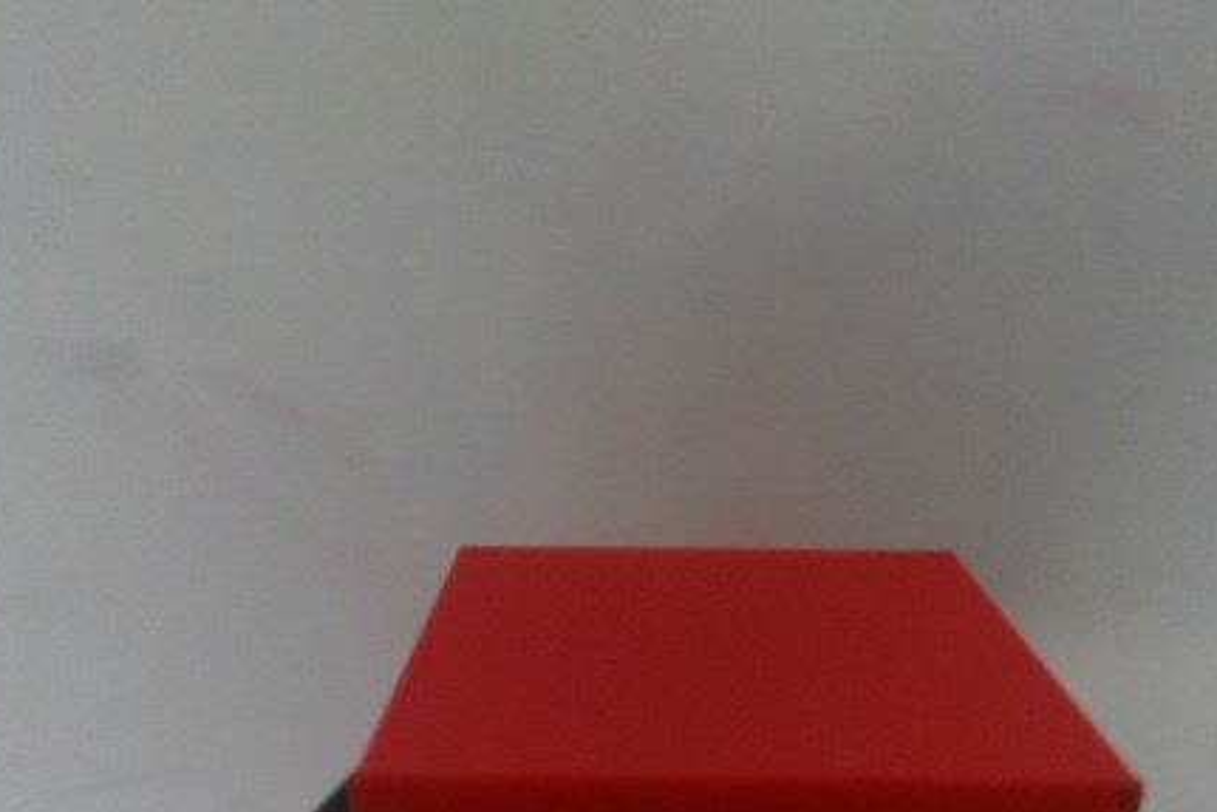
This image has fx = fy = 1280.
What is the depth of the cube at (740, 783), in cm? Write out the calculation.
Physical span ≈ 5.6 cm
Opposite edges: (352, 783), (1136, 783)
Span in pixels = 1136 − 352 = 784 px
Depth = focal length × physical span ÷ span in pixels = 1280 × 5.6 ÷ 784 = 9.1 cm
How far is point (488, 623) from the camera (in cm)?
12.5
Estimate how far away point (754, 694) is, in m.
0.108
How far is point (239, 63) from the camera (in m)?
0.167
